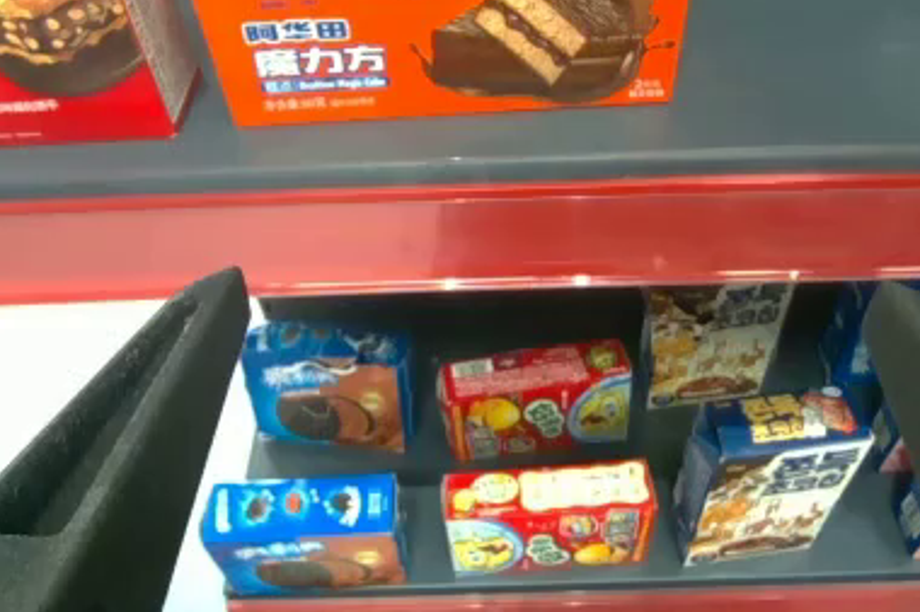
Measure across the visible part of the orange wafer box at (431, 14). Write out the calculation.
Actual size ≈ 16.3 cm
Opposite edges: (199, 14), (686, 14)
Apparent size = 686 - 199 = 487 px
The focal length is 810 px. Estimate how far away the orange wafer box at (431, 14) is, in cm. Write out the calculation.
Distance from the camera = focal length * actual size / apparent size = 810 * 16.3 / 487 = 27.1 cm
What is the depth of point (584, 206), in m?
0.279
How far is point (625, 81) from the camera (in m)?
0.294
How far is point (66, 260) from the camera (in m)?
0.291
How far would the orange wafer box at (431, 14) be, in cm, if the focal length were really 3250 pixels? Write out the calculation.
Distance from the camera = focal length * actual size / apparent size = 3250 * 16.3 / 487 = 108.8 cm
